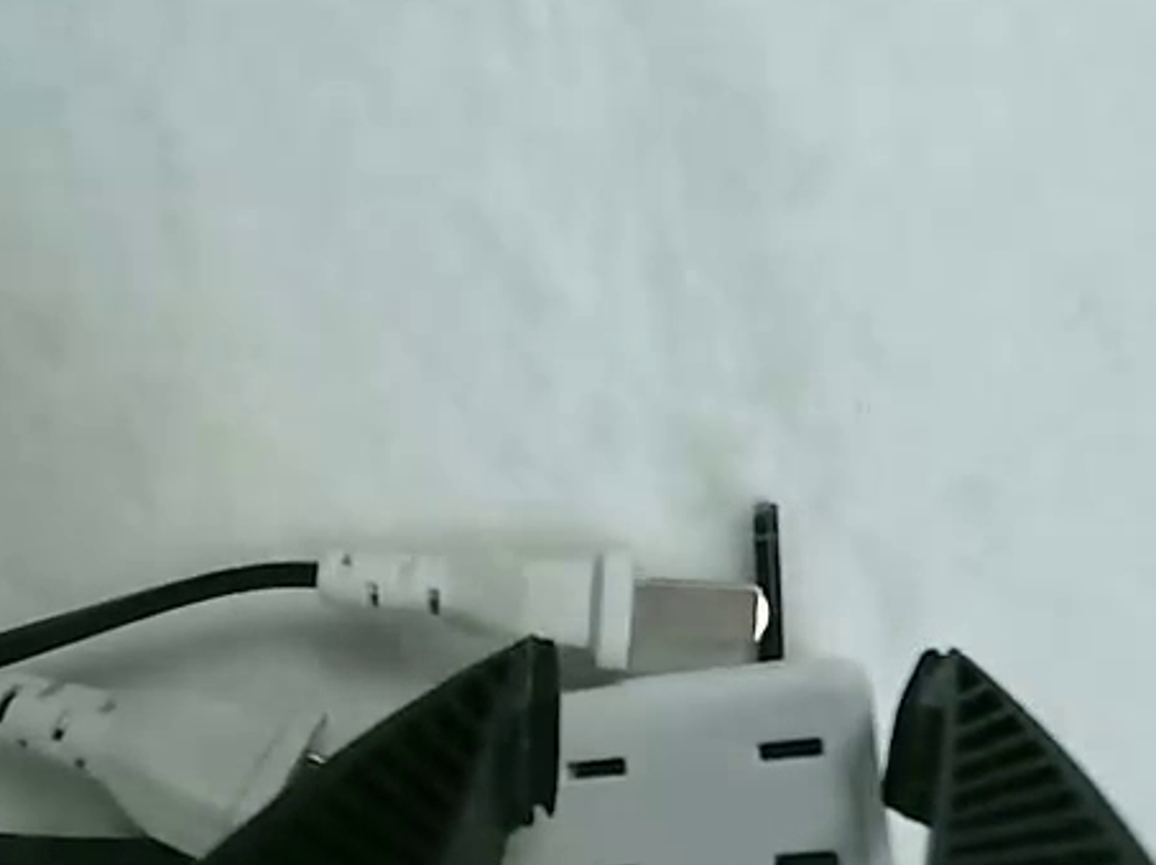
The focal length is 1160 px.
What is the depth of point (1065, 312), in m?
0.15
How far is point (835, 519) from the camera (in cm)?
14.8
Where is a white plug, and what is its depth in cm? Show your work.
Location: (187, 764)
Opposite edges: (133, 820), (149, 696)
Size in pixels = √((149 − 133)² + (820 − 696)²) = 125 px
Physical size ≈ 1.5 cm
Distance from the camera = focal length × physical size / size in pixels = 1160 × 1.5 / 125 = 13.9 cm
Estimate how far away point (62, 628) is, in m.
0.15
